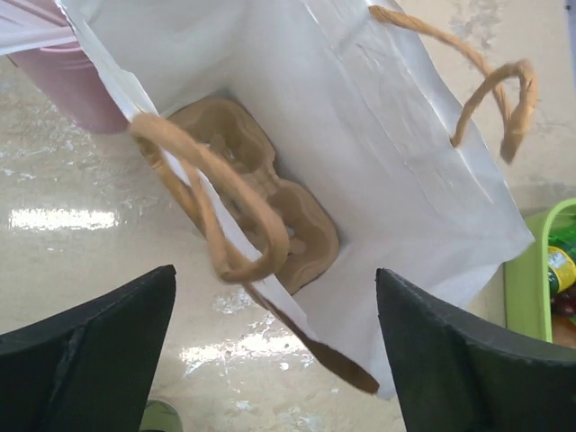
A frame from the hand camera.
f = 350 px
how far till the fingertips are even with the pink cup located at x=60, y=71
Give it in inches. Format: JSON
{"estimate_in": 6.1}

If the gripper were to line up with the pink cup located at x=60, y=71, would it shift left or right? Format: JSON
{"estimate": "left"}

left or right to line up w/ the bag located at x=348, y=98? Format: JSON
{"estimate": "right"}

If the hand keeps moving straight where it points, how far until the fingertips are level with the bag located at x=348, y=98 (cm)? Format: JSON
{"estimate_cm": 12.5}

